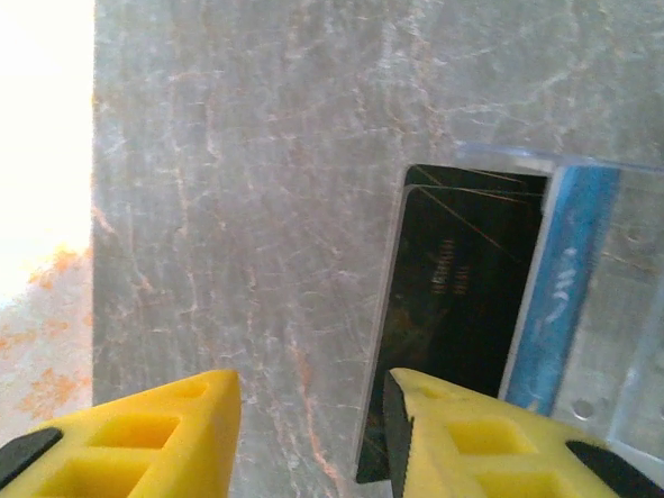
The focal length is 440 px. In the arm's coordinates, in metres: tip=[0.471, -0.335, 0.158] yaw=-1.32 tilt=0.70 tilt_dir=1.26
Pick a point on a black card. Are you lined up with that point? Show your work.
Black card: pixel (456, 318)
Going straight down, the gripper lands at: (365, 353)
Offset right in the picture ≈ 0.019 m
Offset up in the picture ≈ 0.009 m
Picture right, in the arm's axes = (cos(yaw), sin(yaw)) = (cos(-1.32), sin(-1.32)) = (0.248, -0.969)
Picture up, in the arm's axes = (-sin(yaw), cos(yaw)) = (0.969, 0.248)
Move = offset right × picture right + offset up × picture up = 0.019 × (0.248, -0.969) + 0.009 × (0.969, 0.248) = (0.013, -0.016) m
New position = tip + move = (0.471, -0.335) + (0.013, -0.016) = (0.484, -0.351) m
Distance to move = √(0.013² + (-0.016)²) = 0.021 m
Lined up (within 0.02 m)? 0.021 ≥ 0.02, so no
